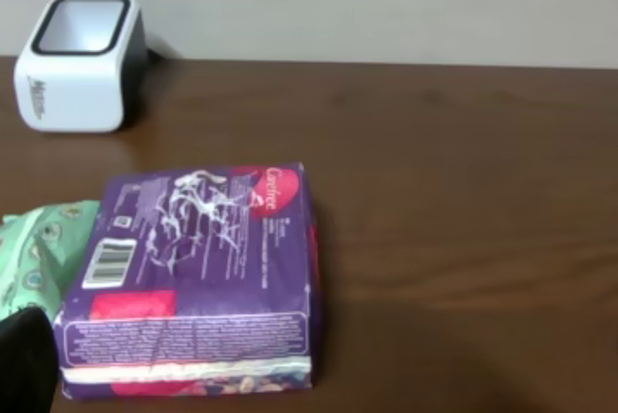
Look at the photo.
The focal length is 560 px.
Prompt: How much farther forward along the approach axis is the white scanner near 81,64 than the fingertips?
Response: ~36.1 centimeters.

Prompt: Give the lateral move that would center the gripper on the white scanner near 81,64.
Response: 19.9 centimeters left.

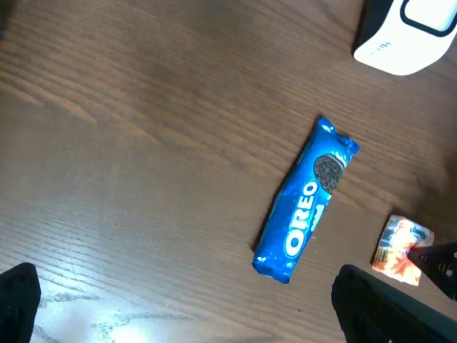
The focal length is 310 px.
Prompt: How much farther forward along the approach axis is the pack near 401,249 than the fingertips?
Response: ~23.0 centimeters.

Prompt: Give the lateral move that would center the gripper on the pack near 401,249.
Response: 26.9 centimeters right.

